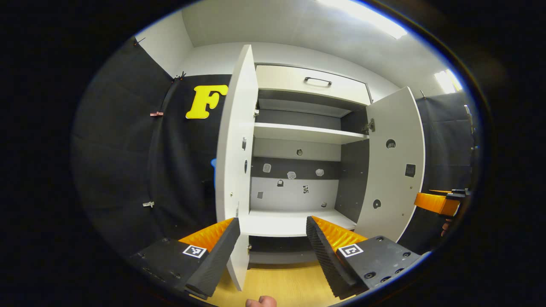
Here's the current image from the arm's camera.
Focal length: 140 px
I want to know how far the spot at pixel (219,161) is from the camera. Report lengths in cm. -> 18.3 cm
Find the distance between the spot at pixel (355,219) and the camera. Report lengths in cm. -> 48.4 cm
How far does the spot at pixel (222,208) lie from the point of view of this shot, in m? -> 0.180 m
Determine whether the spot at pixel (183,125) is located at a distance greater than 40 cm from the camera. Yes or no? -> yes
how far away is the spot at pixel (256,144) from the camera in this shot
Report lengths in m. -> 0.701 m
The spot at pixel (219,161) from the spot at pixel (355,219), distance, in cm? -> 61.9 cm
